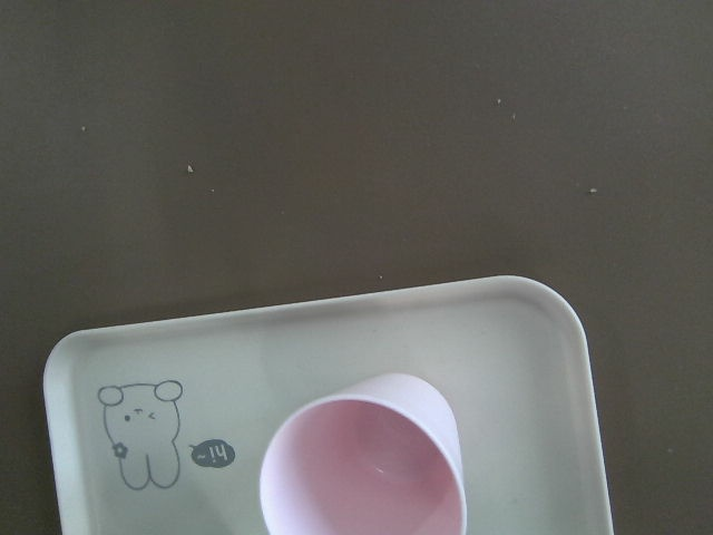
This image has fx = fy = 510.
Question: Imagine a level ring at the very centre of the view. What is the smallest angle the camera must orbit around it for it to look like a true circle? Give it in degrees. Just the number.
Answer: 16

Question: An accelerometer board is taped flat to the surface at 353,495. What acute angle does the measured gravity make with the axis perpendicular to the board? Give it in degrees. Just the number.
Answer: 87

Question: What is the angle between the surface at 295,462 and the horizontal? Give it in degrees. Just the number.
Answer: 79

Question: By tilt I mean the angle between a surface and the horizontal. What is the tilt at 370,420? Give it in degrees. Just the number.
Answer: 9

